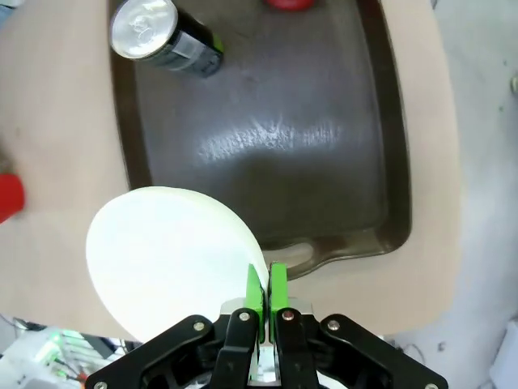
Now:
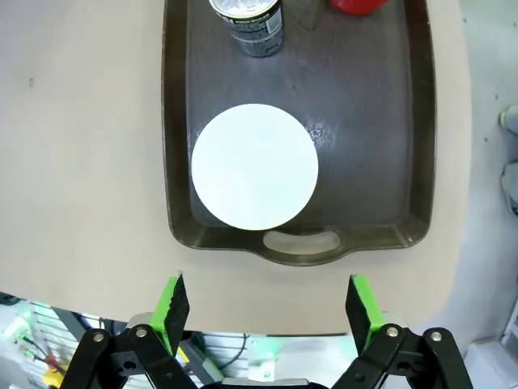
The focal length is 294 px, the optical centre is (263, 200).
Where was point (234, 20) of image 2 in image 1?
[140, 58]
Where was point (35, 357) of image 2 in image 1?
[67, 377]
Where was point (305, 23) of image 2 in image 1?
[244, 31]
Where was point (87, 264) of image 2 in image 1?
[90, 291]
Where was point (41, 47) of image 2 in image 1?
[19, 98]
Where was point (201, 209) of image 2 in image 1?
hidden
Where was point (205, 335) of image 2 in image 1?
hidden
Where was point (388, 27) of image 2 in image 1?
[336, 14]
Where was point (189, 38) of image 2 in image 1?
[138, 70]
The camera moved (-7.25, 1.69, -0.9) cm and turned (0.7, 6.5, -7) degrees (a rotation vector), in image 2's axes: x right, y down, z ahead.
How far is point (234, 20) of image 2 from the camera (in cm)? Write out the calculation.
Same point in image 1: (140, 58)
Lens distortion: too large to triangulate
Estimated depth ≈ 17.8 cm
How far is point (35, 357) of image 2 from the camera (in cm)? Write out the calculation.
Same point in image 1: (67, 377)
Lens distortion: too large to triangulate
Estimated depth ≈ 53.6 cm
